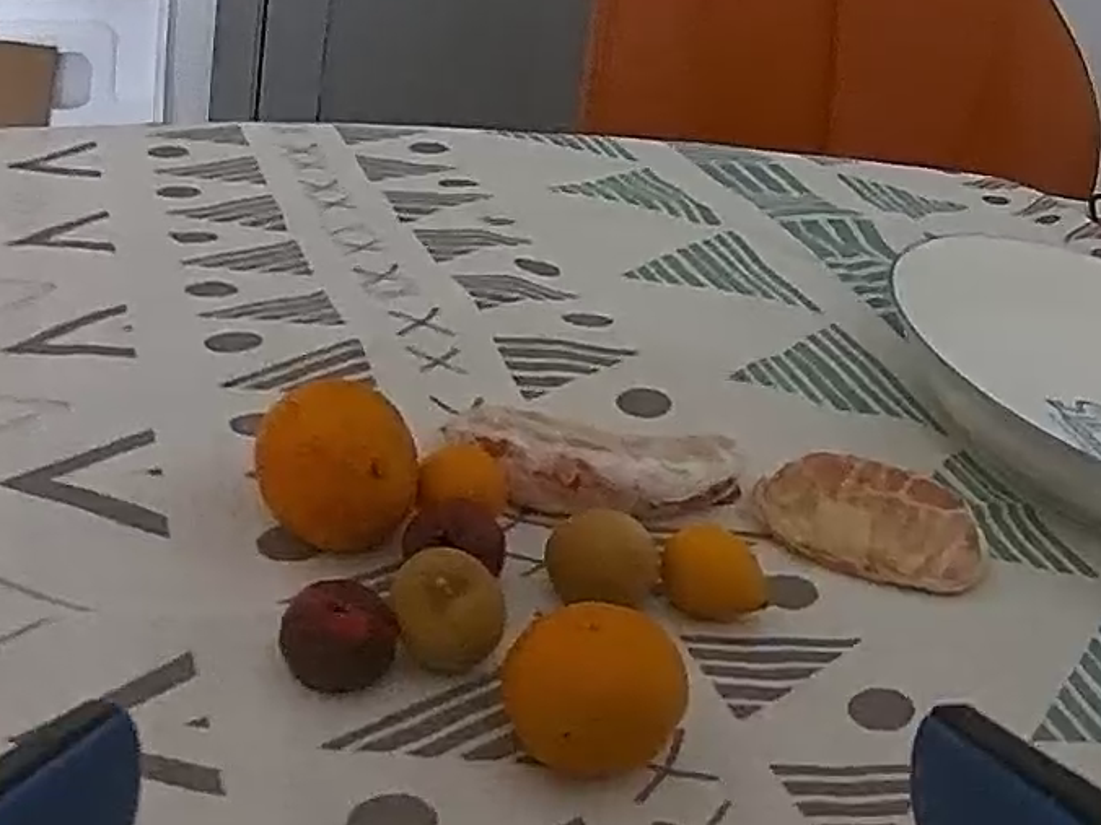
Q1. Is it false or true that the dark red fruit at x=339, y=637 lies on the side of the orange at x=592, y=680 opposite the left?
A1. False.

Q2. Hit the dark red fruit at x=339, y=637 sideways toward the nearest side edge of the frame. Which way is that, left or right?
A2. Left.

